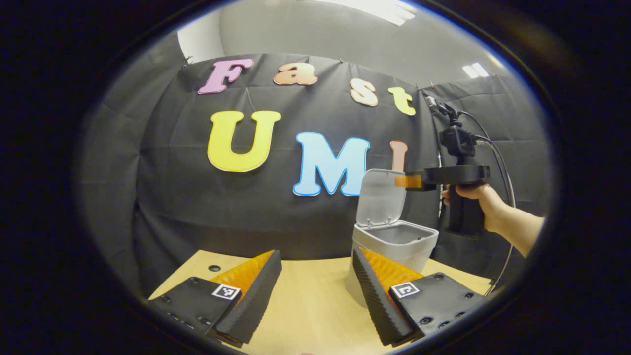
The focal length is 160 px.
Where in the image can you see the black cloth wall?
(162, 197)

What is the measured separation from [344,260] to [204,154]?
3.041ft

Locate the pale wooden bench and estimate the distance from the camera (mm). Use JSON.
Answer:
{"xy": [315, 301], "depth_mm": 385}

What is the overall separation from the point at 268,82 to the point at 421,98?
135.3 centimetres

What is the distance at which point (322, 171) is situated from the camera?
0.743 meters

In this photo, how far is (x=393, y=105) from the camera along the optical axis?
0.928m

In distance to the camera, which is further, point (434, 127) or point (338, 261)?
point (434, 127)

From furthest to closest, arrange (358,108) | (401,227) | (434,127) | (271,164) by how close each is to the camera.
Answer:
1. (434,127)
2. (358,108)
3. (271,164)
4. (401,227)

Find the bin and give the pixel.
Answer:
(394, 244)

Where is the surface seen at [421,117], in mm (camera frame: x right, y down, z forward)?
(899, -619, 1010)

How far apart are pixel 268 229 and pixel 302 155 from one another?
43.0cm

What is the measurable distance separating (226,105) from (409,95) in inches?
55.28

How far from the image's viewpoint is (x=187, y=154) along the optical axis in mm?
583

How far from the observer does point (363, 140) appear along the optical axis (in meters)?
0.819

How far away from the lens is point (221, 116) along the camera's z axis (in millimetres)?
632

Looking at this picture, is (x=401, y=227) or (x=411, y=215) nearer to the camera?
(x=401, y=227)

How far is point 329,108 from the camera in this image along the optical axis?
79.3 centimetres

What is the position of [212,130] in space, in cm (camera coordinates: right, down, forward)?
(-50.7, -28.6, 62.1)

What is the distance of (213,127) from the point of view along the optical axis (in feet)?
2.034

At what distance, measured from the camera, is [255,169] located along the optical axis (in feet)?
2.238
